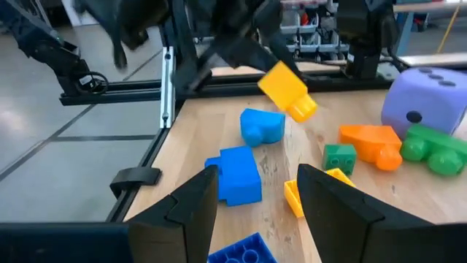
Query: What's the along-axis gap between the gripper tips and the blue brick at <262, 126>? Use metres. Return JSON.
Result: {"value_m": 0.213}
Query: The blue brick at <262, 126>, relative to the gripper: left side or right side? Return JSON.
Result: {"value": "right"}
